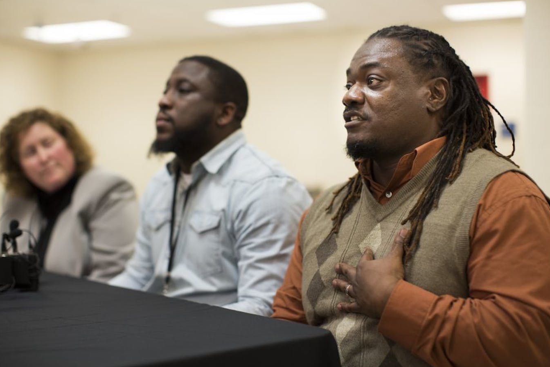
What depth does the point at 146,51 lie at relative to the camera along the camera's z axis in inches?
332

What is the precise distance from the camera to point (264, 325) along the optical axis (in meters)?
1.27

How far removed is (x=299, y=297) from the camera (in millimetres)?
1705

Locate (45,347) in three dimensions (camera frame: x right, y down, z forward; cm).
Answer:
(-39, 28, 109)

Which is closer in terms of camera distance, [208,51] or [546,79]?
[546,79]

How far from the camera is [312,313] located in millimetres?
1564

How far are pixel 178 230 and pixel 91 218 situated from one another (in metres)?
0.82

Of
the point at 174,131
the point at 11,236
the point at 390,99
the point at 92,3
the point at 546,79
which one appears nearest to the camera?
the point at 390,99

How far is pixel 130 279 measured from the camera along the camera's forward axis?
2.46 m

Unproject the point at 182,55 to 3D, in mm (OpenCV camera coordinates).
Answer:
(-1174, -1620, 8234)

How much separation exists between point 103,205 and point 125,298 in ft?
4.76

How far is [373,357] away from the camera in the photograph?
138 cm

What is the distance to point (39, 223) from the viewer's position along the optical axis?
9.83ft

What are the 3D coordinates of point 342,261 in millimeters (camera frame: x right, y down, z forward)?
(158, 181, 1522)

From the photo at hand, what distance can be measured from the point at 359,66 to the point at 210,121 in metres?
0.93

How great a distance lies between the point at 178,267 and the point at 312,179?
17.6 feet

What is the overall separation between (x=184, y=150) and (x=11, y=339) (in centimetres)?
127

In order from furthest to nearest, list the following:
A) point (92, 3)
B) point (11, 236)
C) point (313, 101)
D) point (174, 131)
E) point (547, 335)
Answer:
point (313, 101) → point (92, 3) → point (174, 131) → point (11, 236) → point (547, 335)

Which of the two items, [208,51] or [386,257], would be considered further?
[208,51]

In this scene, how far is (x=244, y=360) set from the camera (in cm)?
110

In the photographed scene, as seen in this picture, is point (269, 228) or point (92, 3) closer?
point (269, 228)

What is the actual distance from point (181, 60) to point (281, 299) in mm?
1139

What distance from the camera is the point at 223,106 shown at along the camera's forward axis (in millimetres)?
2441
